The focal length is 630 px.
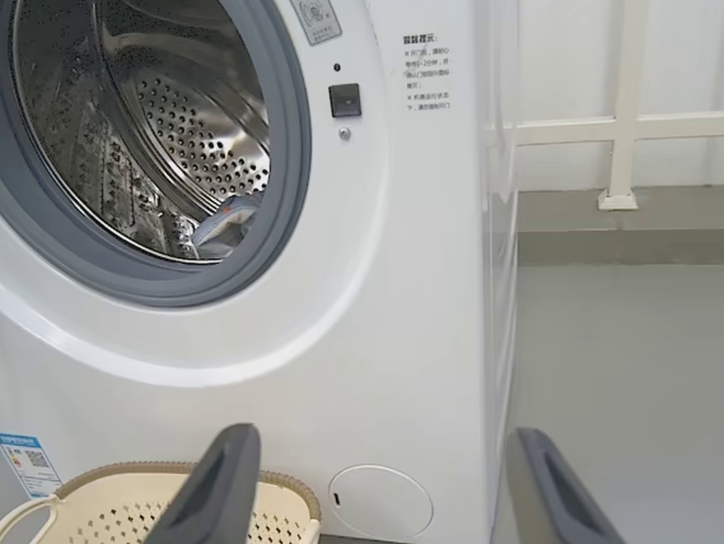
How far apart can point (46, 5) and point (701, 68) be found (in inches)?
40.95

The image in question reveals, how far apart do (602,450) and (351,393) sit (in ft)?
1.225

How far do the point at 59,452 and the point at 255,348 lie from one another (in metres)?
0.306

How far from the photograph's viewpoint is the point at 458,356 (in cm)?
49.6

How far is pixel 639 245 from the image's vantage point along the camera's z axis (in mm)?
1144

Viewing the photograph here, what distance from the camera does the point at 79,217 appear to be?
62.1 centimetres

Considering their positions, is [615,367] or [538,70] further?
[538,70]

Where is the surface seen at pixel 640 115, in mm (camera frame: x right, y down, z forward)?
(513, -287, 1180)

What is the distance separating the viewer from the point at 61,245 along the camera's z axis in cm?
58.0

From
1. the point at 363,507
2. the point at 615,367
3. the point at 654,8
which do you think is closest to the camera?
the point at 363,507

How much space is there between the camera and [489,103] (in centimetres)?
45.2

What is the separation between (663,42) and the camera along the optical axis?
112.8cm

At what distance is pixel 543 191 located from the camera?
127.1 cm

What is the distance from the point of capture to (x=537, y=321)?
3.382 ft

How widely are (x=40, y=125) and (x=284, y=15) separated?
323mm

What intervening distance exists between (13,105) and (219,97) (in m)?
0.270

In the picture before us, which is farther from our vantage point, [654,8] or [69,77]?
[654,8]

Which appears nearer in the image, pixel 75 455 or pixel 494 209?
pixel 494 209

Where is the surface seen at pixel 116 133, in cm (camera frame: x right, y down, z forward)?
(-31.4, -17.6, 81.5)

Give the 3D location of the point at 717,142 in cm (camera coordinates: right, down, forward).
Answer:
(67.6, -24.6, 121.2)

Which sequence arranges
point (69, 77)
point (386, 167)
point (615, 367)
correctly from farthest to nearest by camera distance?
point (615, 367), point (69, 77), point (386, 167)

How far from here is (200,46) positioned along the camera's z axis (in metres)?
0.792

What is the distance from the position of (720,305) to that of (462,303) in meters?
0.745
